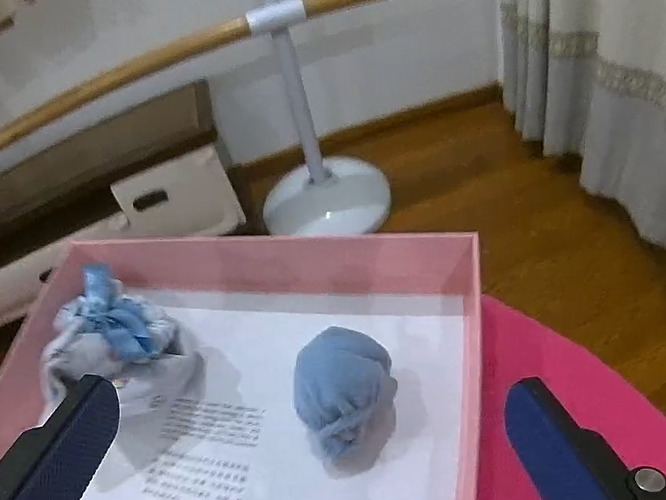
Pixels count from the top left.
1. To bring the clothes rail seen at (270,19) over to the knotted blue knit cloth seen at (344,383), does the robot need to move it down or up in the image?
Down.
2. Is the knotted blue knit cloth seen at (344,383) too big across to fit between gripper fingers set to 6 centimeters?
Nope.
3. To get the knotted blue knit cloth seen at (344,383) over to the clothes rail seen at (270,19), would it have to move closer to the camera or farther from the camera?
Farther.
